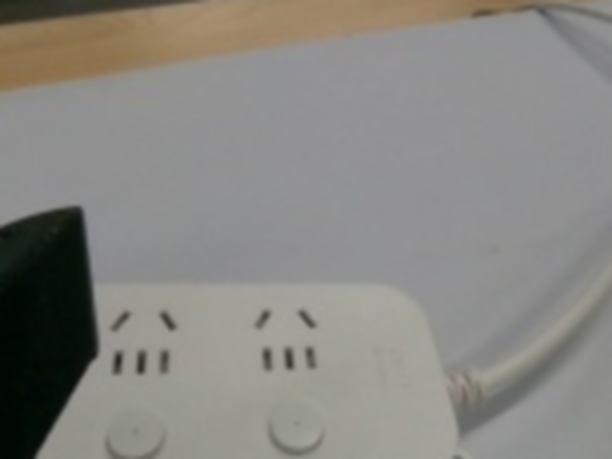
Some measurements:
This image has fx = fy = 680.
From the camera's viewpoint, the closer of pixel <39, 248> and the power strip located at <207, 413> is pixel <39, 248>.
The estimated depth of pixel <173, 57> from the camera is 0.398 m.
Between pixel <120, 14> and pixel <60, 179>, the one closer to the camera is pixel <60, 179>.
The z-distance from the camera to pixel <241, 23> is 0.435 m.
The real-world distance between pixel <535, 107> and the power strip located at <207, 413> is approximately 0.269 m.
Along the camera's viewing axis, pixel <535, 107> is 0.372 m out.
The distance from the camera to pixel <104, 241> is 0.265 m.
